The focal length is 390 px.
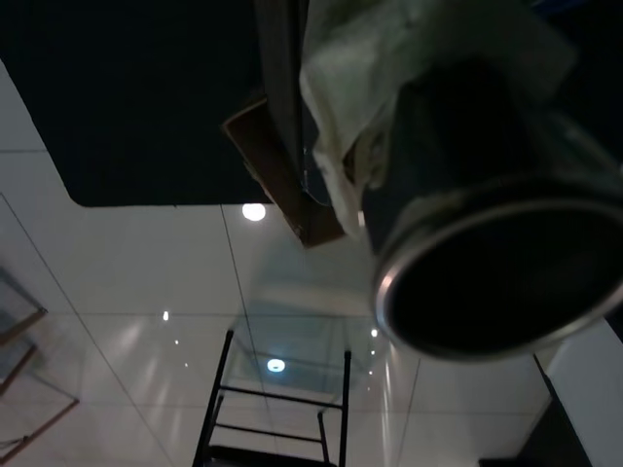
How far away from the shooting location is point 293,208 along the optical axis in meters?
0.664

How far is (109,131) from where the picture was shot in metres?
0.736

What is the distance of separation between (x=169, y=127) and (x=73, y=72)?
180 mm

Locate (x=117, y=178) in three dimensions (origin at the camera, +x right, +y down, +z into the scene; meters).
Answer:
(-0.411, -0.125, 0.806)

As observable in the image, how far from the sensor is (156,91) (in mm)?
680

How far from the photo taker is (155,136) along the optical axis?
735 mm

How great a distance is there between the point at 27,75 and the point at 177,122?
26.6 centimetres

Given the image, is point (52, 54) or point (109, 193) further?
point (109, 193)

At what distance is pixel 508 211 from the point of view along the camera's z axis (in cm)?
10.3

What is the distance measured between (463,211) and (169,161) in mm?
756

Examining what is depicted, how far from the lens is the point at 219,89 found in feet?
2.196

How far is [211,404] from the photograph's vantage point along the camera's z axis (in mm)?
1005

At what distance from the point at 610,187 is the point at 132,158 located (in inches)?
32.05

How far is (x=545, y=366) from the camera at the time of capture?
96.1 centimetres

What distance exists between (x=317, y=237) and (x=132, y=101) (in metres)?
0.420

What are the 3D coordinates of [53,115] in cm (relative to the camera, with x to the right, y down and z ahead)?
(-49.2, -23.3, 72.1)

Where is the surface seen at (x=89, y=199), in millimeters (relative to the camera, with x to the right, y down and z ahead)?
(-499, -85, 853)

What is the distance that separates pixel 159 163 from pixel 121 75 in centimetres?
17.6

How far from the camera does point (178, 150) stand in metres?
0.752
